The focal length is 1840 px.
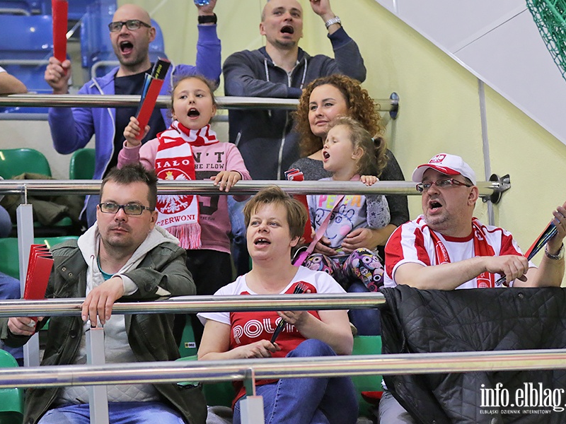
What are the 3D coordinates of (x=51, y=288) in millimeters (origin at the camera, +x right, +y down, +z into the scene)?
(-635, 210, 5028)

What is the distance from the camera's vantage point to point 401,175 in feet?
23.2

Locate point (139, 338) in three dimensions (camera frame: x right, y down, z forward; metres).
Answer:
(-0.38, 0.33, 4.82)

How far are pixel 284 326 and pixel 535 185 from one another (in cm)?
134

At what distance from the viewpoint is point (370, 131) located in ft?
23.5

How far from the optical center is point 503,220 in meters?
6.37

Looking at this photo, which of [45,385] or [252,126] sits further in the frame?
[252,126]

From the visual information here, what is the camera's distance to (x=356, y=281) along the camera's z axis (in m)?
6.17

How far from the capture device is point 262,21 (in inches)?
322

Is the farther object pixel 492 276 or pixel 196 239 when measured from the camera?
pixel 196 239

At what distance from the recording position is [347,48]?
25.3 ft

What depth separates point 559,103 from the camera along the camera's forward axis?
5770 millimetres

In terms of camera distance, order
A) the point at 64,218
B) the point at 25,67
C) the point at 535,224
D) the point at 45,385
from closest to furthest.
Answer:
the point at 45,385 → the point at 535,224 → the point at 64,218 → the point at 25,67

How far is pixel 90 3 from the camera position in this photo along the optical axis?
423 inches

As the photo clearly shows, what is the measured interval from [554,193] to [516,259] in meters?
1.24

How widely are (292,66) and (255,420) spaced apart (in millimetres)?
4912

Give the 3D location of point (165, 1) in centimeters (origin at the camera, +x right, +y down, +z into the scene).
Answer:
(-68, -122, 1061)

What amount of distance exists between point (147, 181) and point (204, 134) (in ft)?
5.50

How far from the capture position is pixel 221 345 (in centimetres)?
504

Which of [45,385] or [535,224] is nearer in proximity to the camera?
[45,385]

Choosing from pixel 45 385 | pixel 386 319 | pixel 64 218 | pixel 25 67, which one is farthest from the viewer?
pixel 25 67

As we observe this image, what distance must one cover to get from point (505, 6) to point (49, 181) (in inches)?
70.7

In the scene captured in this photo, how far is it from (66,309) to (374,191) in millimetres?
2165
